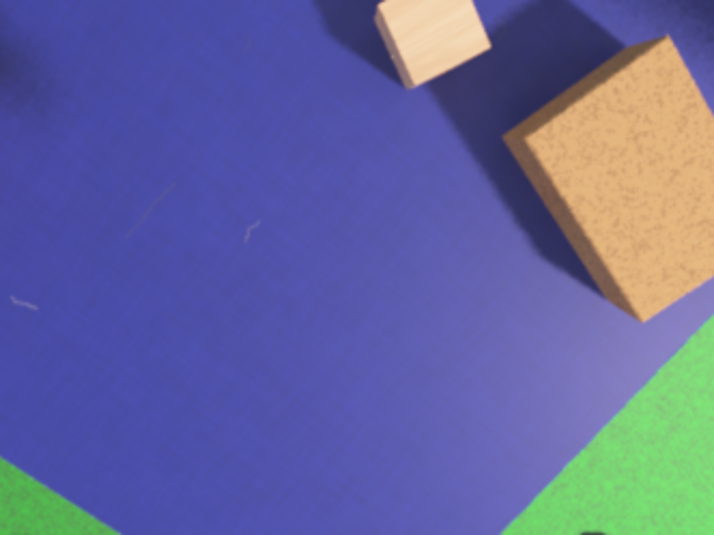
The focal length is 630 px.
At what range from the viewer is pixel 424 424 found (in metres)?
0.278

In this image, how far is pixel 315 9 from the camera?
0.240 m

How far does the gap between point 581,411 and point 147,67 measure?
0.233m

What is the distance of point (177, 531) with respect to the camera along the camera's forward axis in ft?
0.941

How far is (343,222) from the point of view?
10.14 inches

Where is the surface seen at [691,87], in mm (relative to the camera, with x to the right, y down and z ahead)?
(117, -63, 217)

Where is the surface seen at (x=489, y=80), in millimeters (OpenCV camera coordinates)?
(52, -74, 247)

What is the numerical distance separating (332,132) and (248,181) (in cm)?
3.9

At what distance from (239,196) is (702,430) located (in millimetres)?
1223

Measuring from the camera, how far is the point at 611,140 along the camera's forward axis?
0.220 metres

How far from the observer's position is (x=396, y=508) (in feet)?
0.940

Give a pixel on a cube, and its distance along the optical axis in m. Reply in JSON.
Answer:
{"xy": [431, 26], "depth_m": 0.215}

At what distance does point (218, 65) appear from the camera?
0.244 m

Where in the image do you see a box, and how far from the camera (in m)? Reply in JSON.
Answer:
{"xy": [641, 179], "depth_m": 0.223}

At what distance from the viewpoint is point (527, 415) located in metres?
0.278
